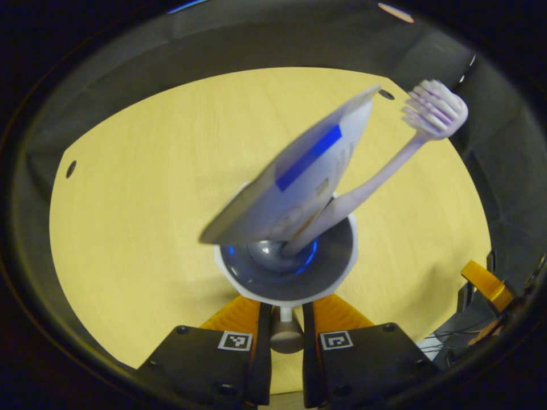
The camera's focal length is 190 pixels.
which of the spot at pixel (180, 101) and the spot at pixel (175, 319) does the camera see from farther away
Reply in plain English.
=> Looking at the spot at pixel (180, 101) and the spot at pixel (175, 319), the one further back is the spot at pixel (180, 101).
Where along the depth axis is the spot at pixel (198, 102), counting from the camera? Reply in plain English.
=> Relative to the camera, the spot at pixel (198, 102) sits at a depth of 306mm.
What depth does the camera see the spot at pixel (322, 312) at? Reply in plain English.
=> The distance between the lens and the spot at pixel (322, 312) is 81mm.
